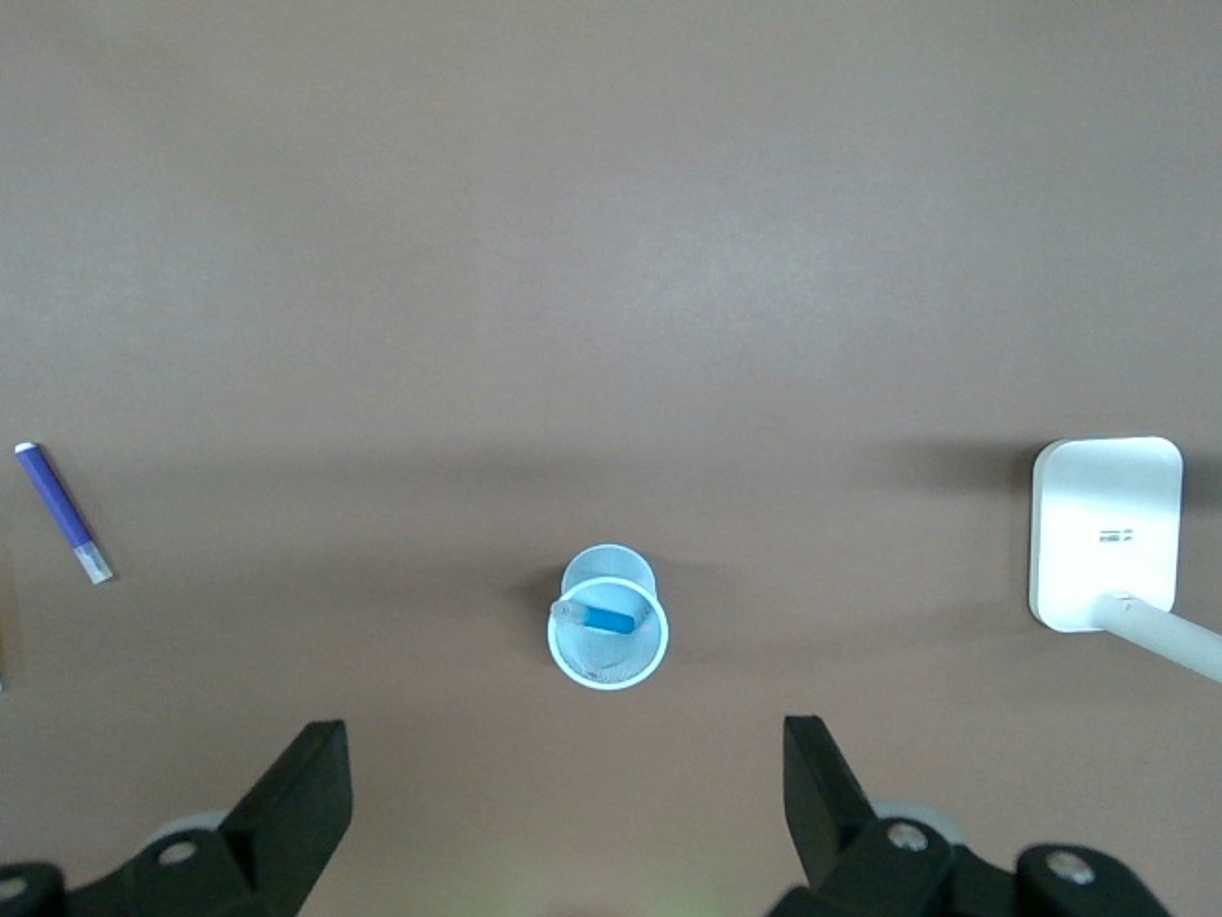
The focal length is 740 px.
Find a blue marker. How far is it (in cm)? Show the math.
Pixel: (31, 457)
Opposite edges: (24, 444), (104, 581)
Size in the image = sqrt((104 - 24)**2 + (581 - 444)**2) = 159 px
Real size ~ 13.3 cm
Depth = focal length * real size / size in the image = 740 * 13.3 / 159 = 61.9 cm
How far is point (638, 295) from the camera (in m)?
0.61
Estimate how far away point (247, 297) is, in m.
0.61
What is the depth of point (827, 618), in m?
0.65
